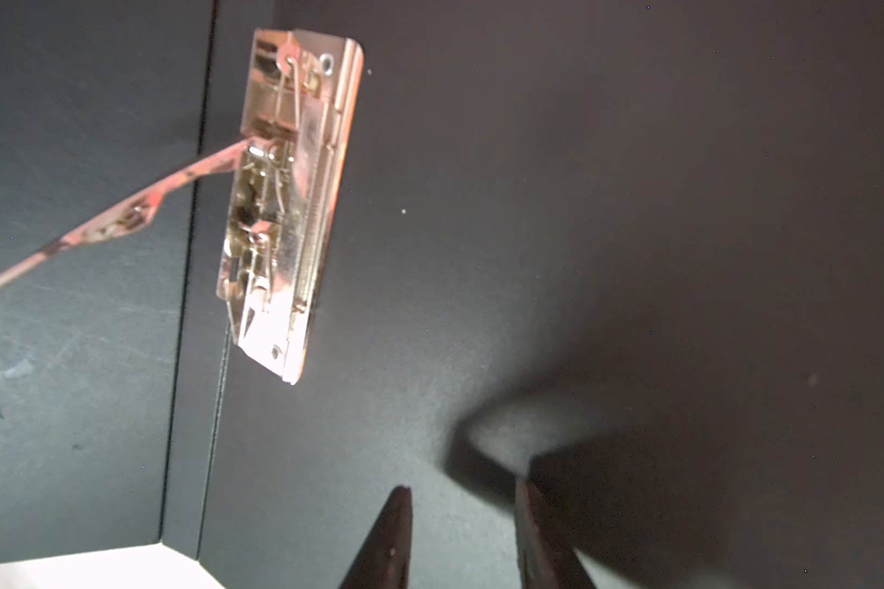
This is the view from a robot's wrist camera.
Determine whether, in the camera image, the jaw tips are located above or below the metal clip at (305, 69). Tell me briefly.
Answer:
In the camera image, the jaw tips are below the metal clip at (305, 69).
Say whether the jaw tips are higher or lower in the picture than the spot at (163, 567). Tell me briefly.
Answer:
In the picture, the jaw tips appear higher than the spot at (163, 567).
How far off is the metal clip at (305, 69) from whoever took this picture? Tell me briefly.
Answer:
10.3 cm or so.
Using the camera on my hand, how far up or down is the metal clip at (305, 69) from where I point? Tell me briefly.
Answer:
9.5 cm up in the tool frame.
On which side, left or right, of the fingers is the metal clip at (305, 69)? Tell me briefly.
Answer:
Left!
